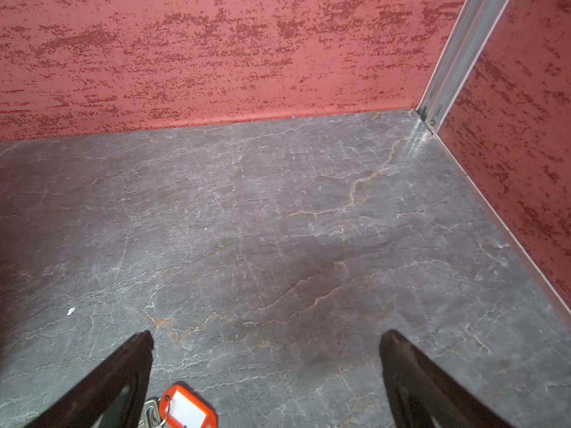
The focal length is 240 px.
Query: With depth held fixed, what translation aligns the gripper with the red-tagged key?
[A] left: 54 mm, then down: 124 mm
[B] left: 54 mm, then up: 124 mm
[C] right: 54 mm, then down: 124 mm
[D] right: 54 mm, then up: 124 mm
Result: [A]
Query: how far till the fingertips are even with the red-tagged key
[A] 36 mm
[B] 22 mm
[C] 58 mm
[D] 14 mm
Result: [A]
